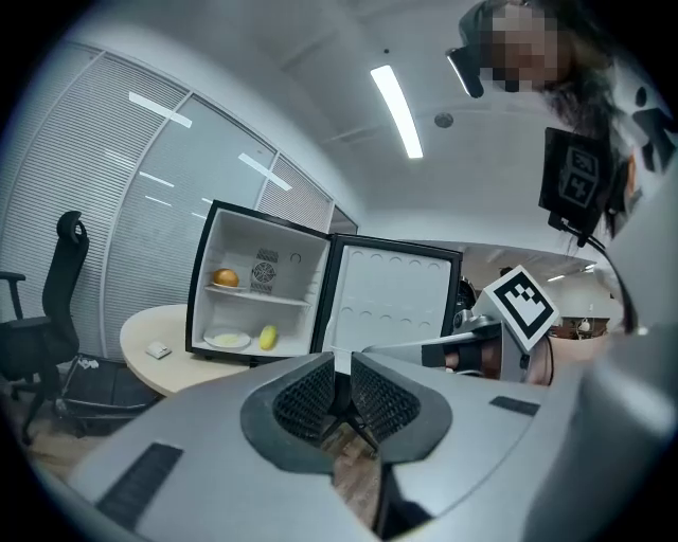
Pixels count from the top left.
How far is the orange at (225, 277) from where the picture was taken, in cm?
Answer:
It's 43.0 cm away.
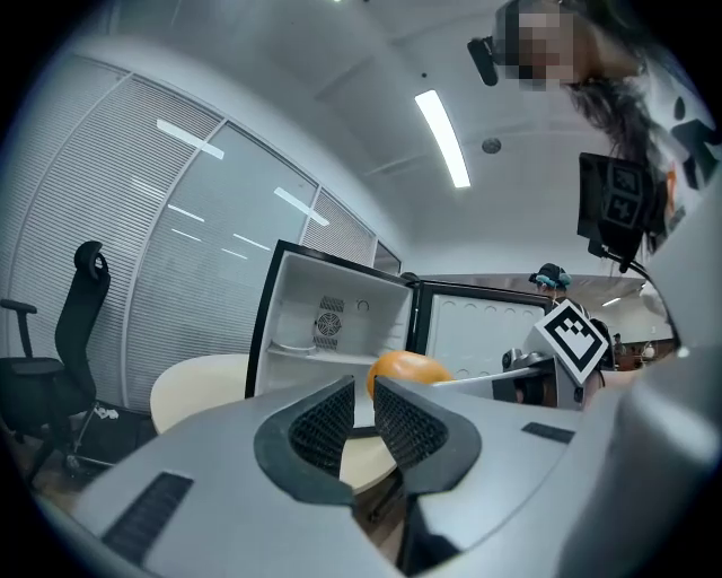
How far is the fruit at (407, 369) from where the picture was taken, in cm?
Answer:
It's 14.0 cm away.
